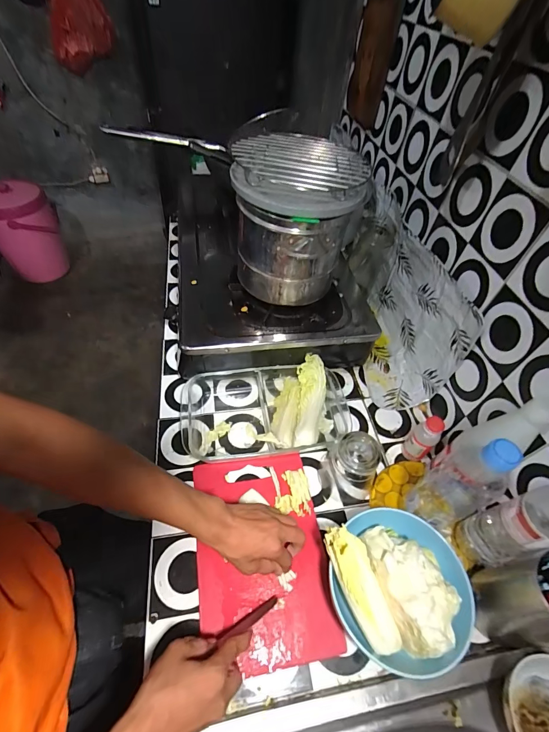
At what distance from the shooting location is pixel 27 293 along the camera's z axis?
1.74 metres

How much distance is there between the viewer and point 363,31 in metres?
0.79

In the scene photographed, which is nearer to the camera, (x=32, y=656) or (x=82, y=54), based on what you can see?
(x=32, y=656)

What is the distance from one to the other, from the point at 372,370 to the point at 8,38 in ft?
5.46

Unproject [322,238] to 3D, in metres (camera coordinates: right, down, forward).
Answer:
(0.072, -0.191, 0.501)

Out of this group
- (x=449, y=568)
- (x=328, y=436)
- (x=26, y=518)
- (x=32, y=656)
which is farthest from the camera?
(x=328, y=436)

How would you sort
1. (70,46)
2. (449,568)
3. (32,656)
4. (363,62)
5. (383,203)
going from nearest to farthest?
(32,656), (449,568), (383,203), (363,62), (70,46)

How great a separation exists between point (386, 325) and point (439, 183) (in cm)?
30.2

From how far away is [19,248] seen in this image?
5.238 ft

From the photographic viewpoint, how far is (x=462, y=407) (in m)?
0.56

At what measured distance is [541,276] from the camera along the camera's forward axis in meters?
0.41

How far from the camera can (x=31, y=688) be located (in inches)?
11.00

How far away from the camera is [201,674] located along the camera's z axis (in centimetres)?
32.8

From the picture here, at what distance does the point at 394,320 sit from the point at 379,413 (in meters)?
0.23

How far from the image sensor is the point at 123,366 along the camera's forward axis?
1.59 meters

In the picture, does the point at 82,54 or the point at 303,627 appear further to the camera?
the point at 82,54

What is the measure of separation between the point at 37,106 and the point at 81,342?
0.95 m

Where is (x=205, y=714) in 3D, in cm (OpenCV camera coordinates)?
(-6.5, 32.8, 31.5)

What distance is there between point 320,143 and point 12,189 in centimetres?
154.0

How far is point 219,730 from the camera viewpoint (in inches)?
14.52

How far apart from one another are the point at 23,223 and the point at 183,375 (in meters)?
1.43

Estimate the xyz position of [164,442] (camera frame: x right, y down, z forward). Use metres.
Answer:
(-0.193, 0.134, 0.587)

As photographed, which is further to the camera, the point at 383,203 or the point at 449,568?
the point at 383,203
